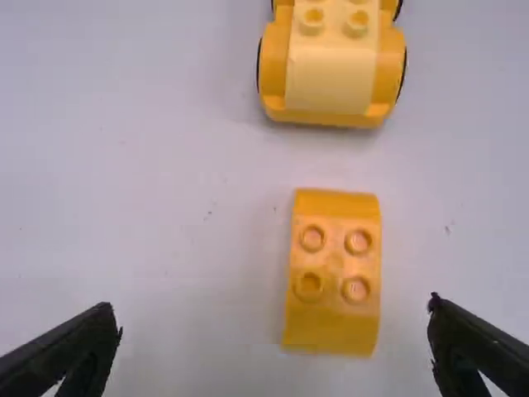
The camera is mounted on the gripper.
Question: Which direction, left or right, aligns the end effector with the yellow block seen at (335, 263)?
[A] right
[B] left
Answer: A

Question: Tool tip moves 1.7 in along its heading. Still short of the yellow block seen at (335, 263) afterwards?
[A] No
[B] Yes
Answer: A

